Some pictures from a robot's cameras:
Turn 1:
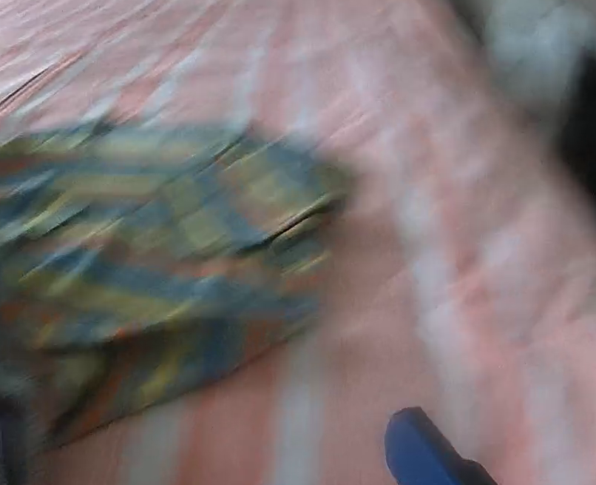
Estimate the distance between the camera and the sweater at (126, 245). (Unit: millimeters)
336
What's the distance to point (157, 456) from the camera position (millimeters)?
215
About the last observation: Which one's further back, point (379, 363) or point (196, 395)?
point (379, 363)
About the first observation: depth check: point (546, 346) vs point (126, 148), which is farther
point (126, 148)
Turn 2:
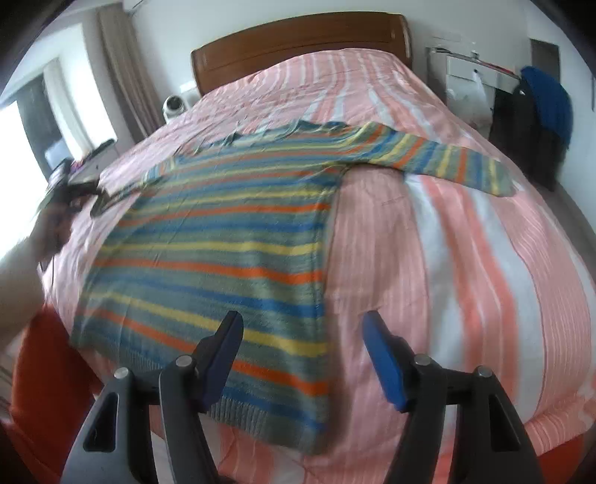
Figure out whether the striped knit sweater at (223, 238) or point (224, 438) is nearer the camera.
point (224, 438)
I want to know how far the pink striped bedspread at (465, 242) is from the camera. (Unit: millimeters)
187
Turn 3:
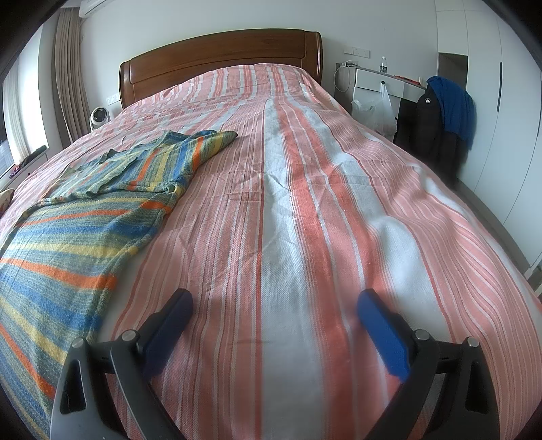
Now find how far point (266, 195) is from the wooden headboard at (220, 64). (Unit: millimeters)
1697
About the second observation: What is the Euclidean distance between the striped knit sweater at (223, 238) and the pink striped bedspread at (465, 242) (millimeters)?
251
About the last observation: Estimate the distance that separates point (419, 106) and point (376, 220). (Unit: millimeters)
1690
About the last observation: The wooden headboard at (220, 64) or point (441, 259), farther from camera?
wooden headboard at (220, 64)
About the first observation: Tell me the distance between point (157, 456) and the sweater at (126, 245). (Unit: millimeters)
177
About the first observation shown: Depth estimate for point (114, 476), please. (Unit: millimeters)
202
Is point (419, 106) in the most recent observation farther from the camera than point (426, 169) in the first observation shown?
Yes.
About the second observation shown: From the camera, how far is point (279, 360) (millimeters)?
153
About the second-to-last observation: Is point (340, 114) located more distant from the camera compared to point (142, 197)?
Yes.
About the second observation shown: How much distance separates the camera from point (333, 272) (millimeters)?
191
